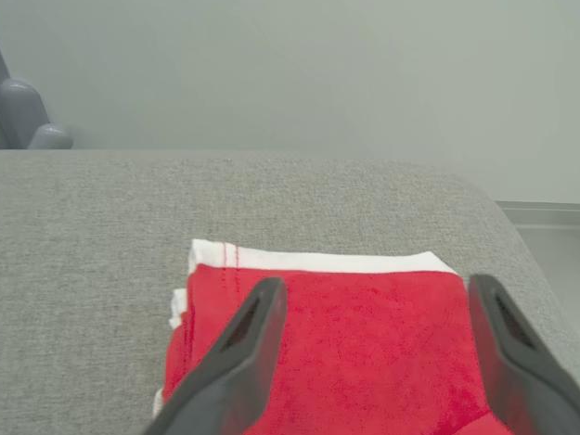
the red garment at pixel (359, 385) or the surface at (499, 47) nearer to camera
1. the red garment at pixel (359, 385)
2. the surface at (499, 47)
1. the red garment at pixel (359, 385)
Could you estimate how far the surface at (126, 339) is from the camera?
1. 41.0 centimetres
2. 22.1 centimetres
2. 22.1 centimetres
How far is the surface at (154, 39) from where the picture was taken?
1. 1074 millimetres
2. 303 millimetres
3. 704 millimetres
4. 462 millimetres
4. 462 millimetres
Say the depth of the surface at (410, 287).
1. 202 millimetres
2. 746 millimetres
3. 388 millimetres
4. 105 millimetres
1. 202 millimetres
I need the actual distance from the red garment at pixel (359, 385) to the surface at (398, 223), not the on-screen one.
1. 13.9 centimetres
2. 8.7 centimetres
1. 13.9 centimetres
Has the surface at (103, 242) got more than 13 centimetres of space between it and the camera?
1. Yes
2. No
1. Yes
